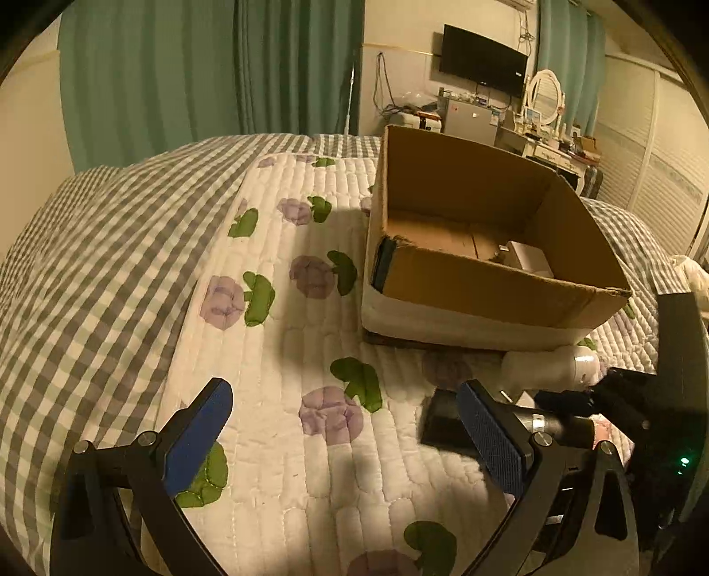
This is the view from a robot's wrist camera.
nearer to lens (the spot at pixel column 230, row 523 / the spot at pixel column 235, row 442):
spot at pixel column 230, row 523
camera depth of the spot at pixel column 379, row 241 (cm):
13
nearer to lens (the spot at pixel column 359, row 120 / the spot at pixel column 326, row 401):
spot at pixel column 326, row 401
the spot at pixel column 547, row 307 depth from viewpoint (cm):
14
the spot at pixel column 380, row 266 distance from viewpoint (cm):
14
